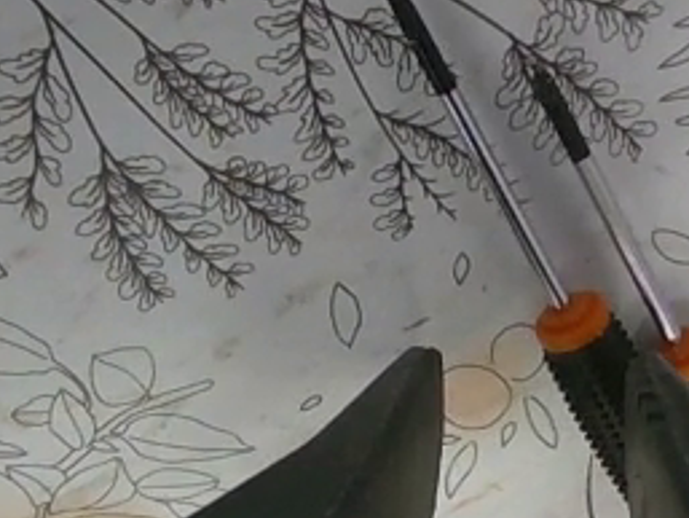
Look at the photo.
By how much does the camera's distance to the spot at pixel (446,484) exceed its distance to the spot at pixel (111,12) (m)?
0.03 meters
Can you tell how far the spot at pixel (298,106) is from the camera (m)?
0.14 meters
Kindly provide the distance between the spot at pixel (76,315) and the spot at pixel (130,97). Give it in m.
0.03 meters
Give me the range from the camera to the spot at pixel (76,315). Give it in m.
0.14 meters
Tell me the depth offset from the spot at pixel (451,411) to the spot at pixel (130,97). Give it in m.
-0.02 meters
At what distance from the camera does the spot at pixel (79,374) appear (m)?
0.15 meters
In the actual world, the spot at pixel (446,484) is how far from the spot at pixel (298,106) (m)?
0.06 meters
